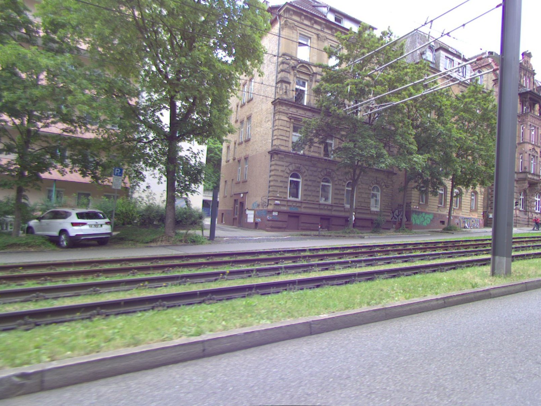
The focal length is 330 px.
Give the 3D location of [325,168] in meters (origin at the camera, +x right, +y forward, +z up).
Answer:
(4.60, 27.31, 2.70)

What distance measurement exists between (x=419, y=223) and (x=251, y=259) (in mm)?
28235

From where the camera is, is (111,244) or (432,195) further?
(432,195)

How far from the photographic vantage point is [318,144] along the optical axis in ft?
88.9

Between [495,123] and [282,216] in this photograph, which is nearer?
[495,123]

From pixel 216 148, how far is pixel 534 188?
45.3 m

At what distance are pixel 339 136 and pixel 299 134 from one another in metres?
2.90

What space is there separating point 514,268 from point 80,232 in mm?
15017

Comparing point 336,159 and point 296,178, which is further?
point 296,178

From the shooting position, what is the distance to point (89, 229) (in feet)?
47.7

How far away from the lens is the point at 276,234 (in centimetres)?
2012

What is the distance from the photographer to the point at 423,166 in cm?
2456

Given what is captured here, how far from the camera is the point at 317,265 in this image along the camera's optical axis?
27.0 ft

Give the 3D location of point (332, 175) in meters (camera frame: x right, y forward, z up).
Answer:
(5.22, 27.73, 2.21)

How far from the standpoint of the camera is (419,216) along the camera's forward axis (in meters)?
32.6

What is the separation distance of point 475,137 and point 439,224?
31.9ft

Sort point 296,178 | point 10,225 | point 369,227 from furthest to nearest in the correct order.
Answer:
point 296,178 → point 369,227 → point 10,225

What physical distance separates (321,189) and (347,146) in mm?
9107

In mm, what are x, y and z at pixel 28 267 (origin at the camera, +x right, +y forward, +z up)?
(-5511, 8017, -1414)

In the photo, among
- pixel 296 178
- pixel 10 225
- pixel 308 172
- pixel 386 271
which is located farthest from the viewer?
pixel 296 178

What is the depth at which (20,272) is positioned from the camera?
7468mm

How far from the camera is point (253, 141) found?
29173mm

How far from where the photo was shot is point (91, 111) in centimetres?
1106
